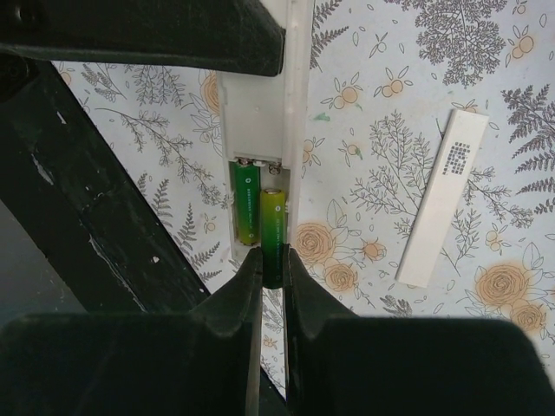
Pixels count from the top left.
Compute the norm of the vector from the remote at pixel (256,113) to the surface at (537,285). approx 310 mm
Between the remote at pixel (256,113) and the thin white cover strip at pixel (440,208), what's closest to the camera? The remote is nearer.
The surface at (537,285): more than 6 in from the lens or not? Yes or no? Yes.
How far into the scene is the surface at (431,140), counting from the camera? 272 mm from the camera.
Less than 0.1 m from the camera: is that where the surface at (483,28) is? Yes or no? No.
